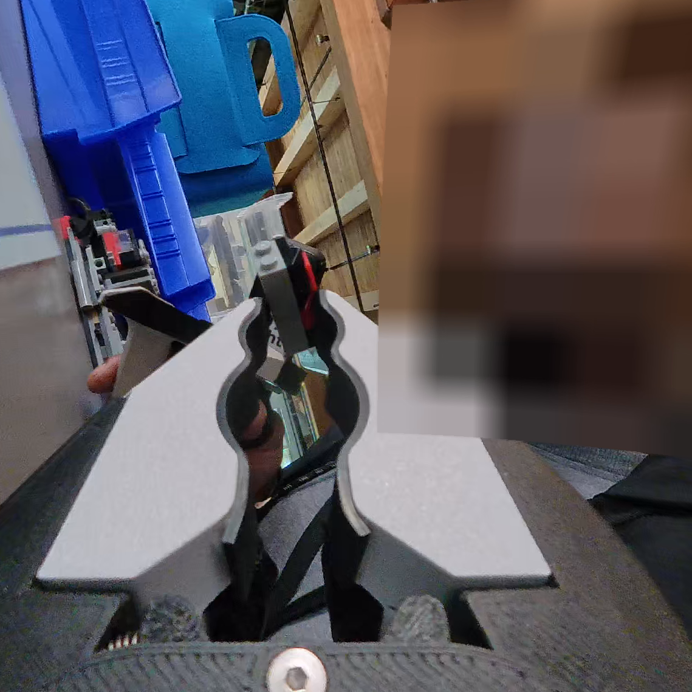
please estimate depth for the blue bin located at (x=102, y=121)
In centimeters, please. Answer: 33.3 cm.
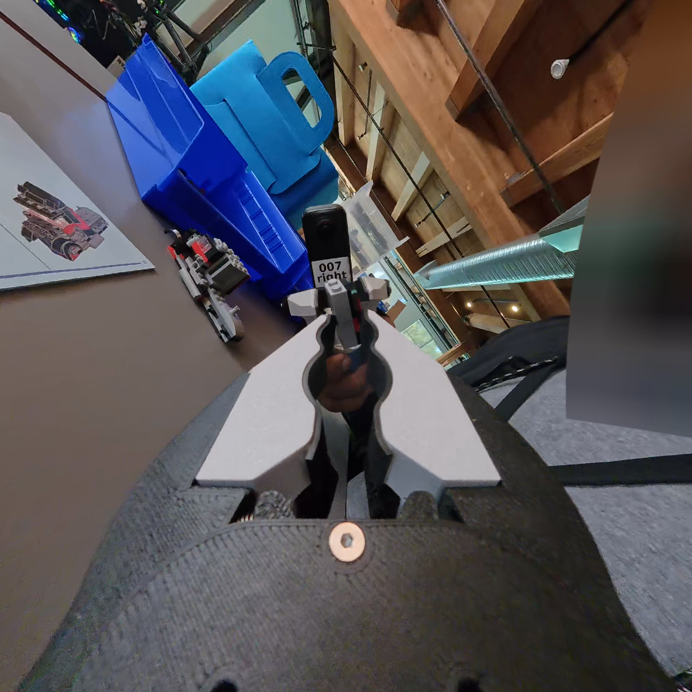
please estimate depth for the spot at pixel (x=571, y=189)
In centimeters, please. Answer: 298.0 cm.
